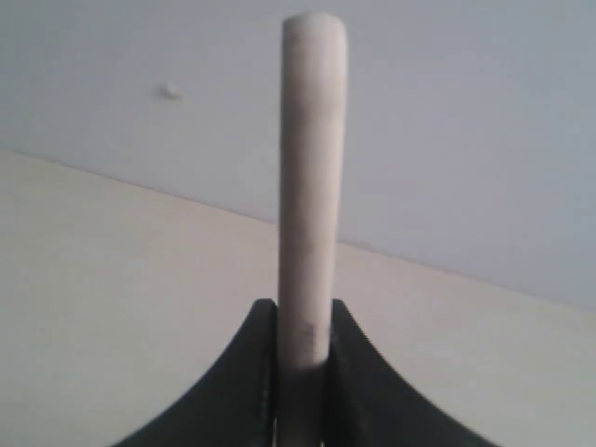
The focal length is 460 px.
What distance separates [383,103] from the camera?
426mm

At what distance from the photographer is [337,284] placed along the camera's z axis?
1.508 feet

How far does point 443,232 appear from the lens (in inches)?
19.49

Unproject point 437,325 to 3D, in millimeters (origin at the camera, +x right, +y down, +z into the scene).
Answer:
(135, 115, 443)

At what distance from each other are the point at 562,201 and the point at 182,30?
39.6cm

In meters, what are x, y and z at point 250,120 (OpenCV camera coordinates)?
(-0.047, -0.086, 0.465)

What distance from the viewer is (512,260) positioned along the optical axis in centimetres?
50.0

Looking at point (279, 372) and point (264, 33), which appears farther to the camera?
point (264, 33)

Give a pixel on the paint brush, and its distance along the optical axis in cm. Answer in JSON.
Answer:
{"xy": [309, 186], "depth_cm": 7.8}

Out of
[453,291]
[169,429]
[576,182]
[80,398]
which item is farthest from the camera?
[453,291]

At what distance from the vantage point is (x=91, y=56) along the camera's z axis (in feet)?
1.526

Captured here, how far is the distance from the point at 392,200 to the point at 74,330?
317mm

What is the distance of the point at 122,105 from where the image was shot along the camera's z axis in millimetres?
487

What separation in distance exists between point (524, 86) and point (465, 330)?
0.752ft

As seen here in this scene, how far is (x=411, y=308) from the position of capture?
1.488 feet

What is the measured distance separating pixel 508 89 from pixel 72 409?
0.413 metres

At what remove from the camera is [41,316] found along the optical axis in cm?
35.8

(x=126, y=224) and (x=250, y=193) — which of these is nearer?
(x=126, y=224)
